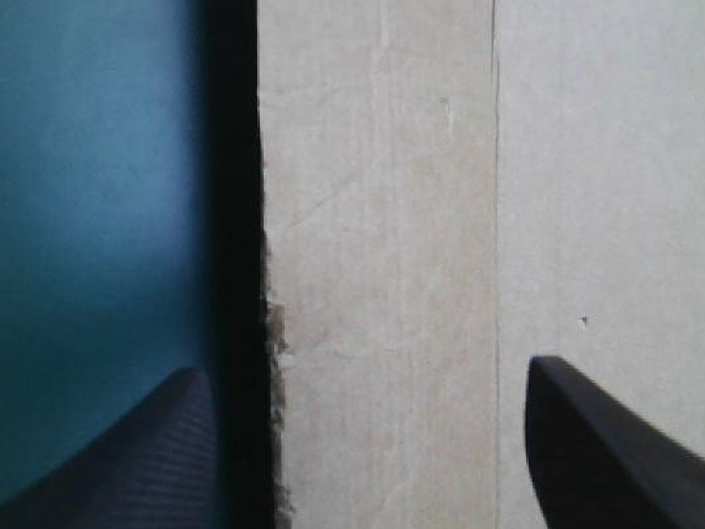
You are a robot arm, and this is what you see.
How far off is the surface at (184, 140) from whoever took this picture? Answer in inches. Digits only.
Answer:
6.4
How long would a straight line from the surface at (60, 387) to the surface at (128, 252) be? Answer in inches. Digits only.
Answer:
1.4
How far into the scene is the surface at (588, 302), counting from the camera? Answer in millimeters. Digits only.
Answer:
235
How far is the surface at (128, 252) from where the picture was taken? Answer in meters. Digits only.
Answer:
0.160
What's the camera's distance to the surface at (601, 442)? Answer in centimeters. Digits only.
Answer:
8.7
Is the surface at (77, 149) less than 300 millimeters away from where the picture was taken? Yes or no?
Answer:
yes
